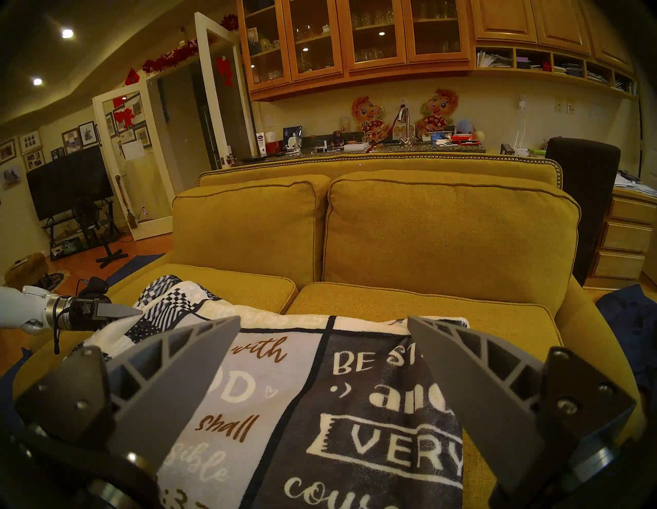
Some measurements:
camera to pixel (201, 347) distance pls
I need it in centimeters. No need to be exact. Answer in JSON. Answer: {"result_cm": 8}
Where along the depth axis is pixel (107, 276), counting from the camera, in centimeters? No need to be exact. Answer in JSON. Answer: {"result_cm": 241}
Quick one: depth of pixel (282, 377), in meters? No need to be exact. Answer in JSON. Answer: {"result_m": 0.31}
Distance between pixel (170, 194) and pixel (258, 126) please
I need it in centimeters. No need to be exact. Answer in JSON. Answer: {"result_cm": 177}
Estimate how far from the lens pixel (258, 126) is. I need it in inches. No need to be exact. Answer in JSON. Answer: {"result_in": 94}
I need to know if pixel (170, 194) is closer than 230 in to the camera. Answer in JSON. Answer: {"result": true}
